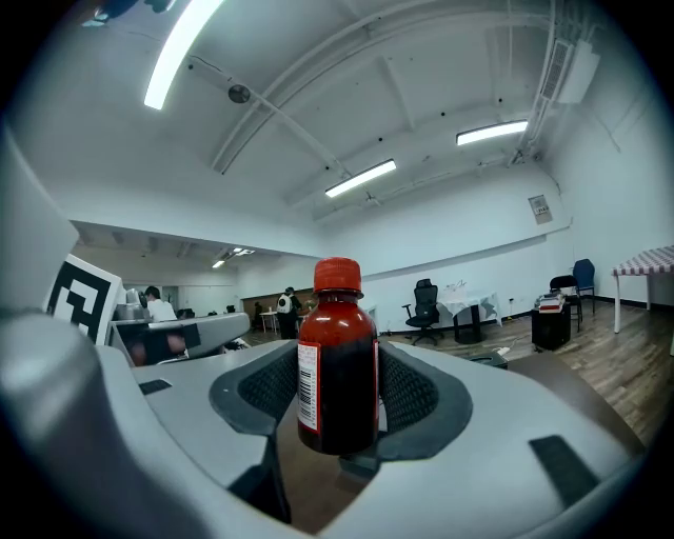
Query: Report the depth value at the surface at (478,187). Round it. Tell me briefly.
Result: It's about 2.6 meters away.
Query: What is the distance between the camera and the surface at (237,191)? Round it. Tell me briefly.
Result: Looks like 2.5 meters.
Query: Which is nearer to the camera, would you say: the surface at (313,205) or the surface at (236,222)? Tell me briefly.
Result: the surface at (236,222)
